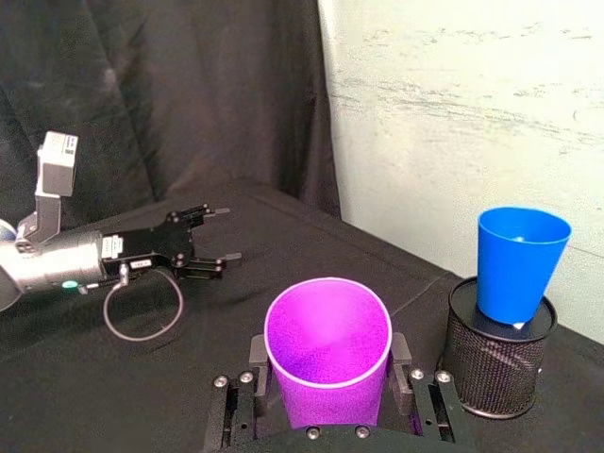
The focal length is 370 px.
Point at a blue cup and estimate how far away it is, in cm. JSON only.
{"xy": [506, 244], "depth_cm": 26.7}
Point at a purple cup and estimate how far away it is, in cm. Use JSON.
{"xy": [327, 327], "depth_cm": 18.1}
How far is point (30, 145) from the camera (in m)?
0.70
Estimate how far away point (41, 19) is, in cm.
64.4
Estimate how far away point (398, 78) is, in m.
0.81
